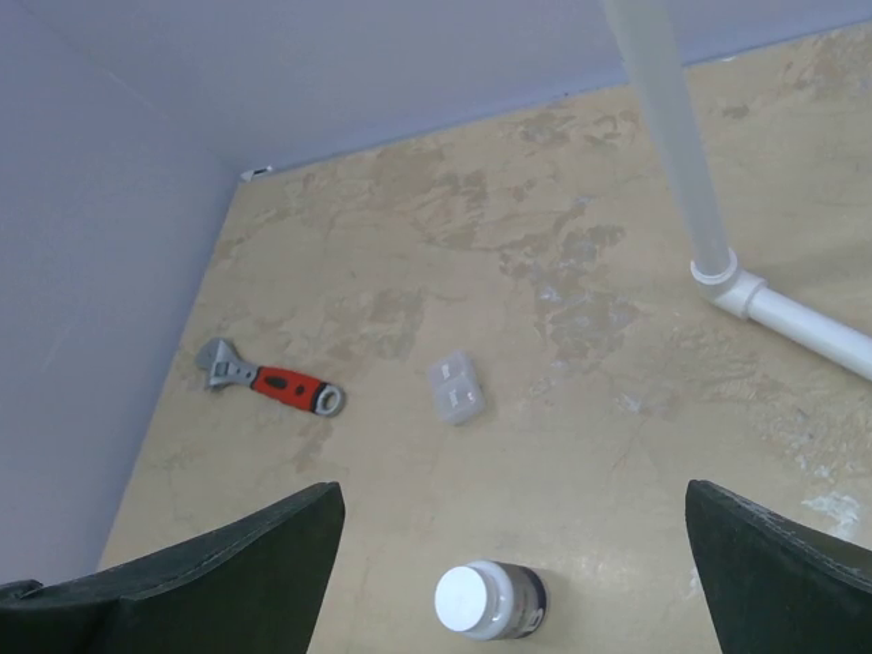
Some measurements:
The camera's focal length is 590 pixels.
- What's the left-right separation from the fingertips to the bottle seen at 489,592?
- 15 mm left
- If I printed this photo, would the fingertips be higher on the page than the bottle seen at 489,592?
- yes
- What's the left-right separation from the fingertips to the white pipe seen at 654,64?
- 67 mm right
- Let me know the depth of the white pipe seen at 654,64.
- 270 mm
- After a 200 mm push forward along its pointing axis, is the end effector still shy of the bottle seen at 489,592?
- no
